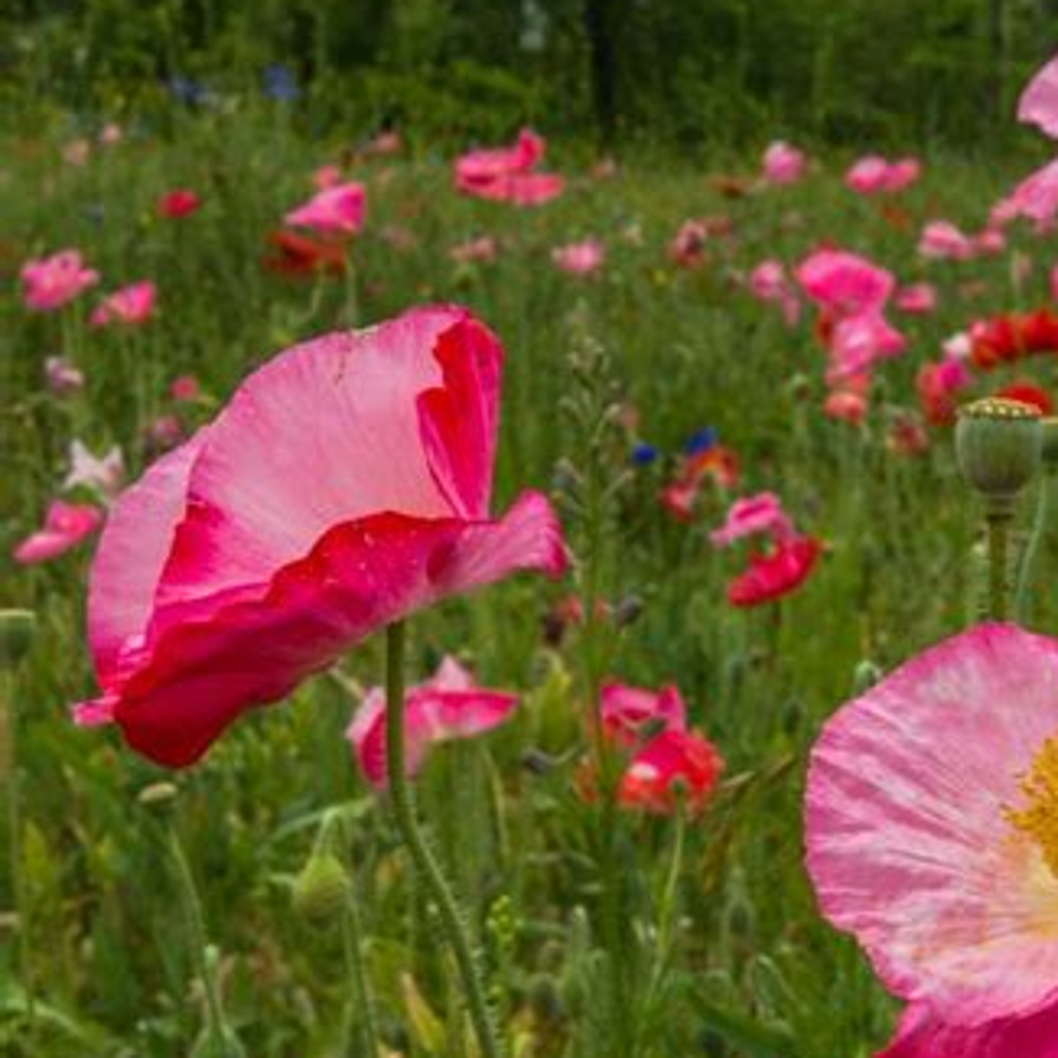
(1) depth from camera for the green seed pod @ <997, 447>
1) 45.0cm
2) 11.6cm
3) 22.9cm
Solution: 1
(2) Looking at the picture, what's the actual width of the green seed pod @ <997, 447>? Use centimetres.
Solution: 1.2cm
(3) How long is it, the ruffled pink petal @ <942, 825>?
1) 1.2cm
2) 0.6cm
3) 5.0cm
4) 2.5cm
Solution: 3
(4) Distance, the ruffled pink petal @ <942, 825> to the green seed pod @ <997, 447>?
1) 6.1cm
2) 3.0cm
Solution: 1
